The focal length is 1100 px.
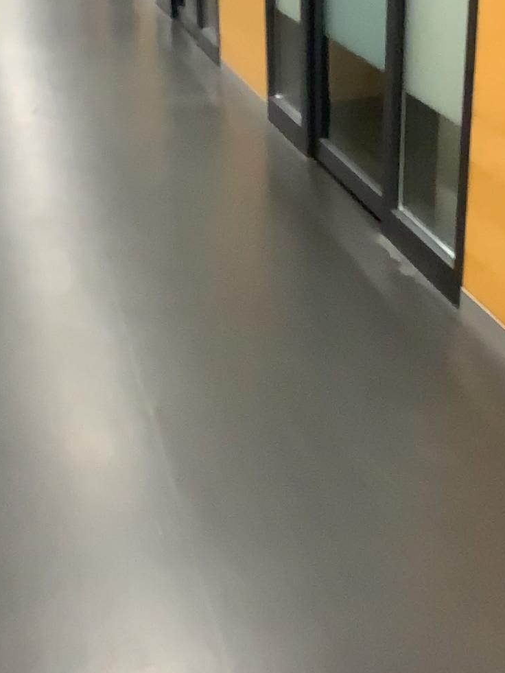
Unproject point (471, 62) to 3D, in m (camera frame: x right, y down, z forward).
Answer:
(0.57, -0.71, 2.90)

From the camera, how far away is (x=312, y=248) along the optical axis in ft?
12.1

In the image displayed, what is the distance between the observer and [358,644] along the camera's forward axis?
2014mm

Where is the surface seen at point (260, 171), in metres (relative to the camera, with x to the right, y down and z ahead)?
(0.03, -0.66, 4.42)

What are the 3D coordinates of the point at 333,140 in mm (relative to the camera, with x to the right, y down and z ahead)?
(337, -826, 4652)

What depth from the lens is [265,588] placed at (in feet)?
7.09

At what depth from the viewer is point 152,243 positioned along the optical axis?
3772 mm

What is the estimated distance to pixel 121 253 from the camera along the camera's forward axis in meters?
3.70

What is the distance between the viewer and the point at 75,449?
2631 mm

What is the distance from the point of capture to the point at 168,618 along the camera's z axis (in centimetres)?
209

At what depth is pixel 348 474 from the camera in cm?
250

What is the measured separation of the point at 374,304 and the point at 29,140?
2.26m

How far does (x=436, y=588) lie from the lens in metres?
2.15
